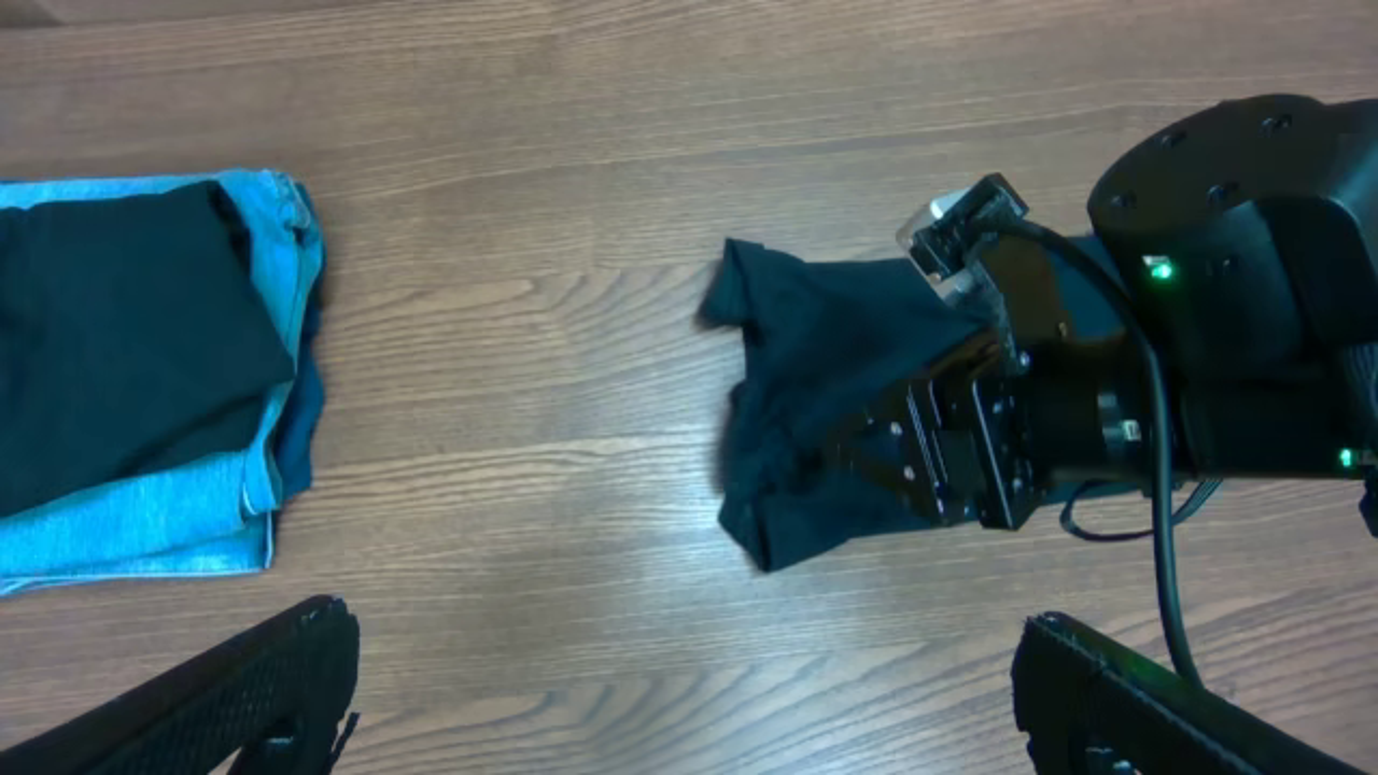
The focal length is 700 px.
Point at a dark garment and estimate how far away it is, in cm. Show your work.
Location: (145, 358)
Edge pixels: (115, 201), (150, 470)
Size in the image = sqrt((150 - 115)**2 + (470 - 201)**2) = 271 px
True size ~ 15.1 cm
Depth = focal length * true size / size in the image = 700 * 15.1 / 271 = 39.0 cm
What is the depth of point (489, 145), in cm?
53.8
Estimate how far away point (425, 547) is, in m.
0.47
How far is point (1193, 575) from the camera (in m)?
0.48
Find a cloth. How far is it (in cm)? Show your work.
Location: (849, 323)
Edge pixels: (815, 553), (846, 264)
Size in the image = sqrt((846 - 815)**2 + (553 - 264)**2) = 291 px
True size ~ 21.1 cm
Depth = focal length * true size / size in the image = 700 * 21.1 / 291 = 50.8 cm
